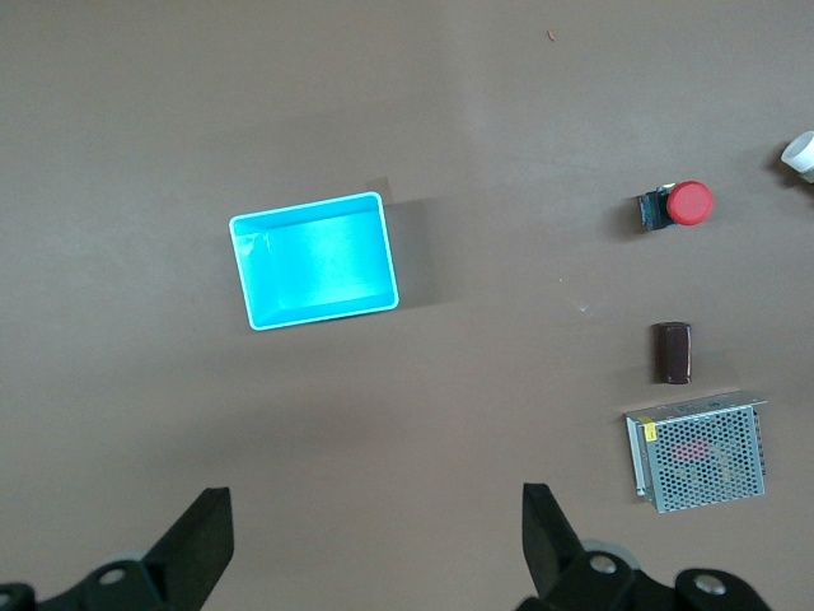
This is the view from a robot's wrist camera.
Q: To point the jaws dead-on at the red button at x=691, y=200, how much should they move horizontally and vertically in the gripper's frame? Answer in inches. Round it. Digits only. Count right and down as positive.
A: +10, -5
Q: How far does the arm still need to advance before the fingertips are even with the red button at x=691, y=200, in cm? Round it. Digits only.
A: 28
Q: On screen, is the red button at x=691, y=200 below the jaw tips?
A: no
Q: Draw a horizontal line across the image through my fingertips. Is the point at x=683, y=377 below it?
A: no
